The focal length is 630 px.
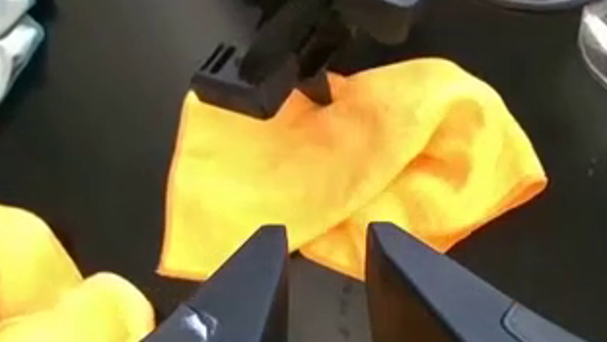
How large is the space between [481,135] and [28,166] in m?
0.36

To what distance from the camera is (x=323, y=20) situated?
0.36 metres

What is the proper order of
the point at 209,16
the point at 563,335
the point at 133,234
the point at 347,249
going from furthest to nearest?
1. the point at 209,16
2. the point at 133,234
3. the point at 347,249
4. the point at 563,335

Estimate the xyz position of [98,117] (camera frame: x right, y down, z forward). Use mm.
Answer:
(-170, -44, 518)

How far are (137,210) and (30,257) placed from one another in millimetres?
84

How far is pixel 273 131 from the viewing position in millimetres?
445

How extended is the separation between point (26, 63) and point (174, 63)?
150mm

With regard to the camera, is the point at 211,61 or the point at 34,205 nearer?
the point at 211,61

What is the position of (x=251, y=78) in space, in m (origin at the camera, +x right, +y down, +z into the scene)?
(-0.029, -0.051, 0.349)

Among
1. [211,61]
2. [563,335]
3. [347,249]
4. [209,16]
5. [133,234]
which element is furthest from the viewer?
[209,16]

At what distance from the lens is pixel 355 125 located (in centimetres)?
41.9

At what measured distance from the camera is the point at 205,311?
0.07m

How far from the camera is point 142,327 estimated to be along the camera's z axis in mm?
433

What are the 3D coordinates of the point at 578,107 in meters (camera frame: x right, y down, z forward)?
(0.179, -0.041, 0.417)

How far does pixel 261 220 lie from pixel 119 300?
11.5cm

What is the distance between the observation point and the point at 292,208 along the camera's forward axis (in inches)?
16.65

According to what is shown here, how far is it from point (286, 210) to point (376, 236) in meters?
0.32

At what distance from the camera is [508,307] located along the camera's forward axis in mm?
76

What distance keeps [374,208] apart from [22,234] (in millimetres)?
262

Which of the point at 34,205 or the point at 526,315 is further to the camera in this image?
the point at 34,205

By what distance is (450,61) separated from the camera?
45.0cm

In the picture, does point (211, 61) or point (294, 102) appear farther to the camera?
point (294, 102)

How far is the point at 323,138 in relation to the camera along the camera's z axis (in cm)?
42.7
